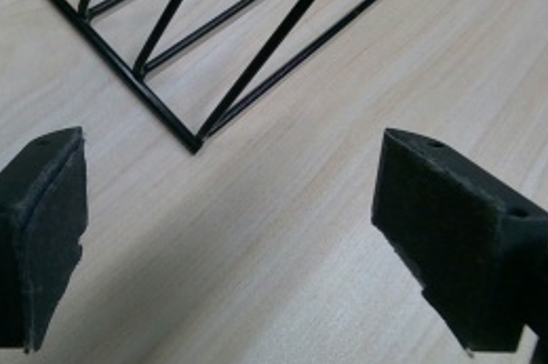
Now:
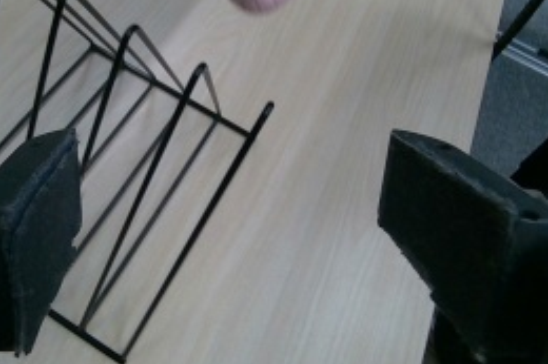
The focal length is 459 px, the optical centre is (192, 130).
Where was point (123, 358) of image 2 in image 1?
[198, 142]
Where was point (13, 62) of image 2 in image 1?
out of view
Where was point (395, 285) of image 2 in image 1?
out of view
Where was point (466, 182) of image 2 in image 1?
on the gripper
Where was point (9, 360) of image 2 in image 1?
[10, 82]
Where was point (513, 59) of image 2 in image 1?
out of view
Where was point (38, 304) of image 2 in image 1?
on the gripper
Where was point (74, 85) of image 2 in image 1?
out of view
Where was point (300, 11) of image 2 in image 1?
out of view
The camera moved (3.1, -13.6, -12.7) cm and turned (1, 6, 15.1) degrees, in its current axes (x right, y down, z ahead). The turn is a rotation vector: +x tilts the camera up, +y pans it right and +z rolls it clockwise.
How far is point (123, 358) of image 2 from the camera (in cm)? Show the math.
Same point in image 1: (198, 142)
Lens distortion: small
Without the rotation = (198, 142) rotated by (-1, -6, -15.1) degrees = (154, 154)
Parallax in y = 154 − 358 = -204 px
Pixels from centre = 154 − 130 = 24 px
Depth = (focal length × move down − pixels from centre × move ahead) / parallax = (459 × (-13.6) − 24 × (-12.7)) / (-204) = (-6242.4 − (-304.8)) / (-204) = -5937.6 / (-204) = 29.1 cm
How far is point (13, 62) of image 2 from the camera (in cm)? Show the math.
Same point in image 1: out of view, so can't triangulate
Depth ≈ 38.1 cm
